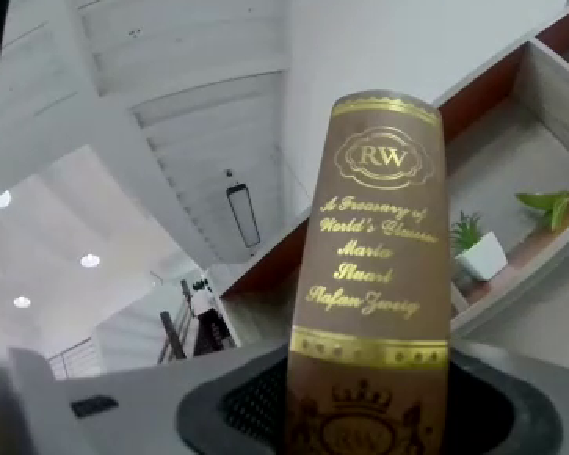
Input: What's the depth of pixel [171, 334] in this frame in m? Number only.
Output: 4.17
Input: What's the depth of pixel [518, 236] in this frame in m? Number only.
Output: 0.24
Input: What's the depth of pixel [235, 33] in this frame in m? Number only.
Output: 1.33
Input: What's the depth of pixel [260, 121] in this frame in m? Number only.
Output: 2.05
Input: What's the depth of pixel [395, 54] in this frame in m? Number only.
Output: 0.67
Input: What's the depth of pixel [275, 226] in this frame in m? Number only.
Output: 3.68
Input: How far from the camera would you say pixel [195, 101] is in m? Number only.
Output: 1.67
